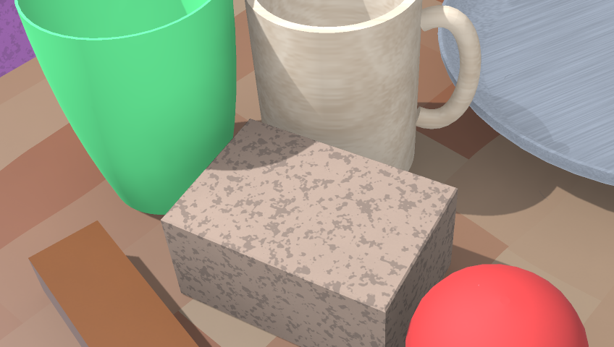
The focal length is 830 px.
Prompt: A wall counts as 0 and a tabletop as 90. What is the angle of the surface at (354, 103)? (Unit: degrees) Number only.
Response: 0

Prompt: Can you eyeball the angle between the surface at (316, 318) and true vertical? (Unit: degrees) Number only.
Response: 0

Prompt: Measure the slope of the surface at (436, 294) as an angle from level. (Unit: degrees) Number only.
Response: 50

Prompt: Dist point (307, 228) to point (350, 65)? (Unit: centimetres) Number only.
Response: 7

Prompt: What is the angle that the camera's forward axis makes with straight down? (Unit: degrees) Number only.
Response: 45

